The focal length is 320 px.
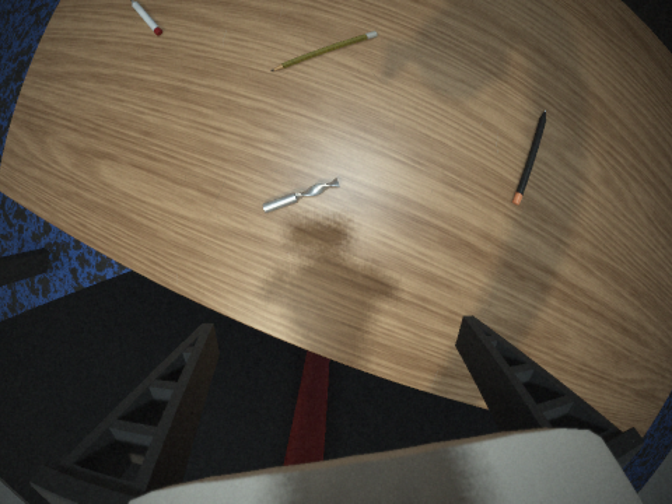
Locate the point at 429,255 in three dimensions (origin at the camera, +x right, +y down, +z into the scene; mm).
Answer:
(113, 4, 379)

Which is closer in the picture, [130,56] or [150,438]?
[150,438]

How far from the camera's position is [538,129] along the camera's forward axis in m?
0.346

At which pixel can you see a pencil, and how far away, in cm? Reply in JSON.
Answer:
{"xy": [326, 49], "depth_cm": 33.3}

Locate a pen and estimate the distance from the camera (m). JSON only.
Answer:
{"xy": [529, 160], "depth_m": 0.352}

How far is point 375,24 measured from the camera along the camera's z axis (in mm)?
334

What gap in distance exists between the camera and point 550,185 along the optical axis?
36.5 cm

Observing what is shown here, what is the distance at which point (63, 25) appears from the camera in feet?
1.034

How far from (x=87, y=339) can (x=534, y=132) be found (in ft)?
3.221

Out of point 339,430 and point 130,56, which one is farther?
point 339,430

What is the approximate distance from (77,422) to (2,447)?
0.541ft

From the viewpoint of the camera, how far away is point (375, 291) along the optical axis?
15.20 inches

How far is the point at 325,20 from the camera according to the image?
0.333m

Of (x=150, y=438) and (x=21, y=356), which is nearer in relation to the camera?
(x=150, y=438)

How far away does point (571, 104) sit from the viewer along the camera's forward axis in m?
0.346

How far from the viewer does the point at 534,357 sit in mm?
403

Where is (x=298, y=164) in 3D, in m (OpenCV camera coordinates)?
(-0.042, -0.102, 0.363)

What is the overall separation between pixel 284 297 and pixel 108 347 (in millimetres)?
574

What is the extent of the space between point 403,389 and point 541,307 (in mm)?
829
